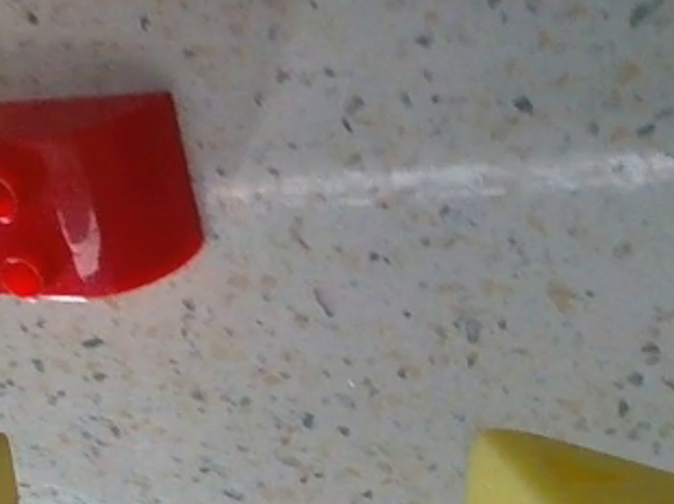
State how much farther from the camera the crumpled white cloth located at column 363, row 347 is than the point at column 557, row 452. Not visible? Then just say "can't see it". can't see it
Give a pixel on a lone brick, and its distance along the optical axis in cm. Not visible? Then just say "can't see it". column 48, row 196, 13.8 centimeters
